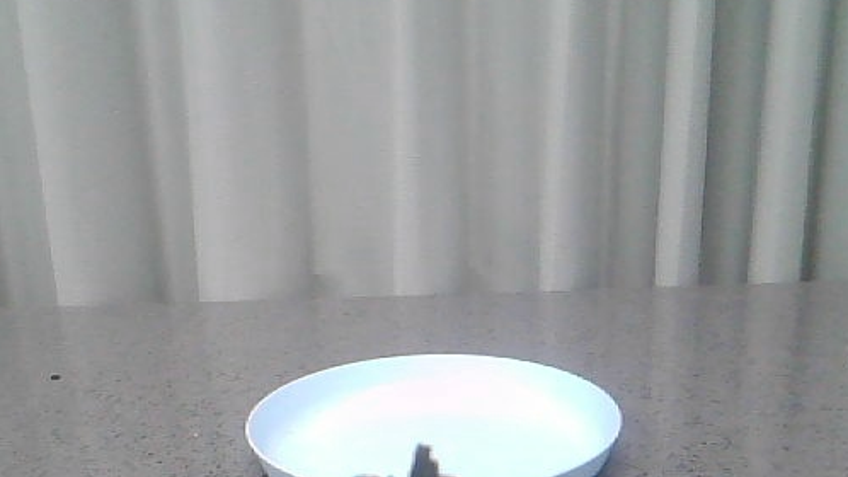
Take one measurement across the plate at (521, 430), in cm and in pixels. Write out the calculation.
Physical size ~ 17.8 cm
Edges: (247, 424), (611, 443)
Size in the image = sqrt((611 - 247)**2 + (443 - 424)**2) = 364 px
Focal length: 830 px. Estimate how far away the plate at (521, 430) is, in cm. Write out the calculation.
Depth = focal length * physical size / size in the image = 830 * 17.8 / 364 = 40.6 cm
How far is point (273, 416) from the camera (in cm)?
44.0
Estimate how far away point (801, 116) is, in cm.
72.2
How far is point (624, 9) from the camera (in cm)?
71.0
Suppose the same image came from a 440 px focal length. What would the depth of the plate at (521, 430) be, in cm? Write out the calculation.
Depth = focal length * physical size / size in the image = 440 * 17.8 / 364 = 21.5 cm
